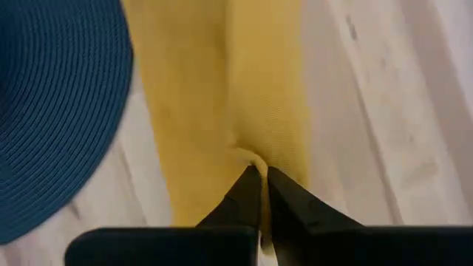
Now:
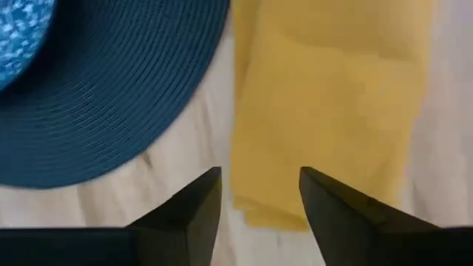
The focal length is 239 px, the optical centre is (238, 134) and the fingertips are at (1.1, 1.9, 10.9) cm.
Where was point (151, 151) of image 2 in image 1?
[78, 202]
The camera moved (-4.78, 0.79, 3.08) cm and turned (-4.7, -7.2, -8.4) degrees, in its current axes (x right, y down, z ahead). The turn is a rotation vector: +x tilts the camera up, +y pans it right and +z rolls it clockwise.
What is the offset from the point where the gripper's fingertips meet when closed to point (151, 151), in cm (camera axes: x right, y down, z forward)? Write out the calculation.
Same point in image 1: (78, 202)
Lens distortion: small
Corrected for the turn = (78, 202) rotated by (4.7, 7.2, 8.4) degrees = (114, 157)
Disparity in x = 114 - 151 = -37 px
Pixels from centre = 114 - 238 = -124 px
Depth = (focal length · move right - pixels from centre · move ahead) / disparity = (239 · (-4.78) - (-124) · 3.08) / (-37) = (-1142.42 - (-381.92)) / (-37) = -760.5 / (-37) = 20.6 cm
Right of the camera = (x - centre x) · depth / focal length = (151 - 238) · 20.6 / 239 = -7.5 cm
Down from the camera = (y - centre y) · depth / focal length = (151 - 134) · 20.6 / 239 = 1.5 cm
Offset = (right, down, depth) - fingertips = (-7.5, 1.5, 20.6) - (1.1, 1.9, 10.9) = (-8.6, -0.4, 9.7) cm
If I closed now, would that point be between the fingertips? no
